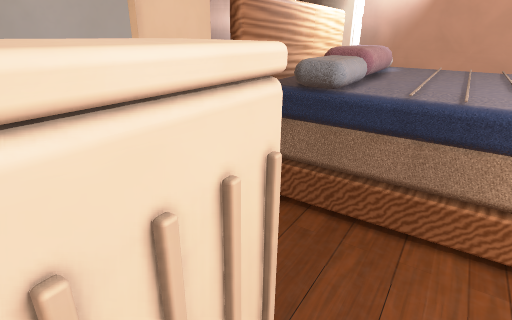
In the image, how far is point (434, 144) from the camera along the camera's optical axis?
1448 millimetres

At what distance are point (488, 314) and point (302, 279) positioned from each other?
0.715 m

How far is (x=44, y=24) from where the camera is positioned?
733mm

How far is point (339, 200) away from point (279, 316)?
2.553ft

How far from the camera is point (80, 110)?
0.133 metres

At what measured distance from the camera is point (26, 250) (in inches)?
4.57

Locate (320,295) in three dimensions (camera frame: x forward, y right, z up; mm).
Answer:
(1281, 264, -555)

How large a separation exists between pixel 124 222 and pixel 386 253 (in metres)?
1.609

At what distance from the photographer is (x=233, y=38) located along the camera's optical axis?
179.8cm

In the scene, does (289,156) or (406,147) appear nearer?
(406,147)

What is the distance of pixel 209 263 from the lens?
0.723ft

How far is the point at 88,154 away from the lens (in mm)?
128

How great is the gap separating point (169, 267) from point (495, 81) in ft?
8.411

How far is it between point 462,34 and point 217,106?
3.869 m

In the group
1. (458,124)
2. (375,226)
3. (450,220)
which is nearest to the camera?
(458,124)

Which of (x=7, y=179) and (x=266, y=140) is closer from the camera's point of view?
(x=7, y=179)

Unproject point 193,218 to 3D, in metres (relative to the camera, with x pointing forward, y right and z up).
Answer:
(0.194, -0.039, -0.036)

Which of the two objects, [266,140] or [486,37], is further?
[486,37]

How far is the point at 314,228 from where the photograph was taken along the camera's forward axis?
1722 millimetres

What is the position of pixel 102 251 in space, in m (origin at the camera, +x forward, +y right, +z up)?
(0.144, -0.071, -0.042)

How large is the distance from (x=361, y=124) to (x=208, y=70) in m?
1.515

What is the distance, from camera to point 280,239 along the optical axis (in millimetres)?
1625

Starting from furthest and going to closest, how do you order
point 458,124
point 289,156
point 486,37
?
point 486,37 → point 289,156 → point 458,124
